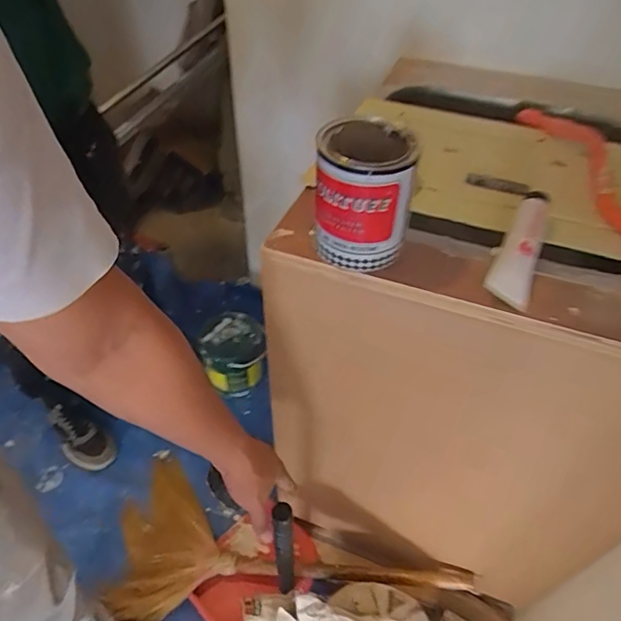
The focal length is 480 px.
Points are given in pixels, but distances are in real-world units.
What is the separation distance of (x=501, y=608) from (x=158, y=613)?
0.745 m

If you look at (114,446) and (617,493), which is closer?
(617,493)

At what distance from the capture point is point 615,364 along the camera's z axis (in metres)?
0.475

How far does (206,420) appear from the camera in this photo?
44.4 centimetres

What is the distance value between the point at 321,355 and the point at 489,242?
0.275 m

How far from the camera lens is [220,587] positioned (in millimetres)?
1044

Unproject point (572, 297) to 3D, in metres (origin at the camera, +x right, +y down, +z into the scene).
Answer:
(0.274, -0.013, 0.498)

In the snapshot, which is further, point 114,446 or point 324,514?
point 114,446

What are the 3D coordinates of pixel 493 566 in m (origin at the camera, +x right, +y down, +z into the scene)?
(0.344, 0.483, 0.901)

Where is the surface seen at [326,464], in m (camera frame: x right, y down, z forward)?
(0.029, 0.283, 0.878)

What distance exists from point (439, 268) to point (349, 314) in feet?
0.416

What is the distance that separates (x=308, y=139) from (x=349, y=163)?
0.908 meters

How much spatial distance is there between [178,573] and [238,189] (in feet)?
4.873

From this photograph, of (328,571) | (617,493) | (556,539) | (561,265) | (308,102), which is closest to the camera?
(561,265)

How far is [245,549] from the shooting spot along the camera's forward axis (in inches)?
44.61

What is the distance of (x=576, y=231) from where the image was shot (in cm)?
55.3

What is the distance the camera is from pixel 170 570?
107.4cm

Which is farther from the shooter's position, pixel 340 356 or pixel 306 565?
pixel 306 565

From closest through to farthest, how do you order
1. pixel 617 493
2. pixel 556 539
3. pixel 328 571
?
1. pixel 617 493
2. pixel 556 539
3. pixel 328 571

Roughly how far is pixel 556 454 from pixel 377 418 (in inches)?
9.76

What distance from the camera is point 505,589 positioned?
93.6 centimetres

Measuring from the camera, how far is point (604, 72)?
2.447 feet

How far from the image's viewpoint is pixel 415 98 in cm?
81.6
